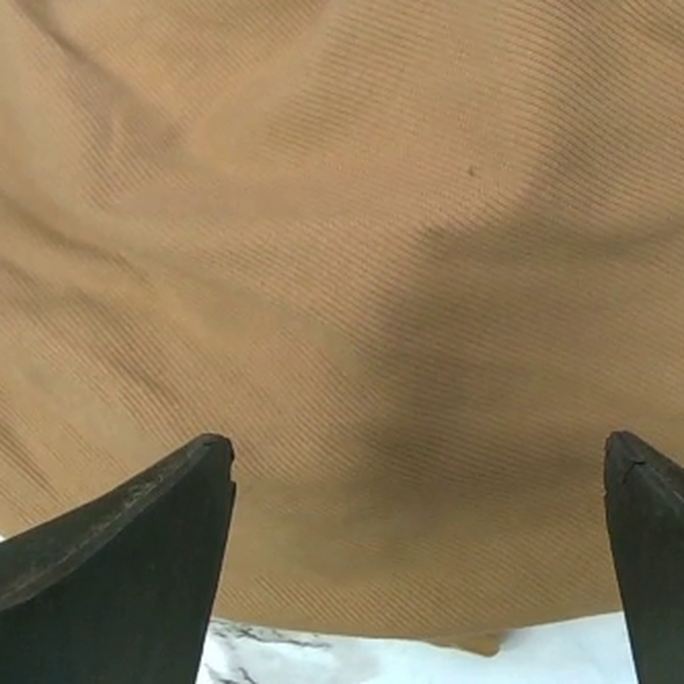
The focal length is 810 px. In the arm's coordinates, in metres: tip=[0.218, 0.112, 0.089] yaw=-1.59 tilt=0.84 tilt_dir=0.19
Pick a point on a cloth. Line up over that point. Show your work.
Cloth: at (415, 179)
Going straight down, the gripper lands at: (473, 411)
Error right in the image ~ -0.012 m
Error up in the image ~ 0.058 m
Image right, in the arm's axes = (cos(yaw), sin(yaw)) = (cos(-1.59), sin(-1.59)) = (-0.019, -1.000)
Image up, in the arm's axes = (-sin(yaw), cos(yaw)) = (1.000, -0.019)
Move = error right * image right + error up * image up = -0.012 * (-0.019, -1.000) + 0.058 * (1.000, -0.019) = (0.058, 0.011) m
Target = tip + move = (0.218, 0.112) + (0.058, 0.011) = (0.276, 0.123) m
Length of the move = sqrt(0.058**2 + 0.011**2) = 0.059 m
Already lined up (within 0.02 m)? 0.059 >= 0.02, so no
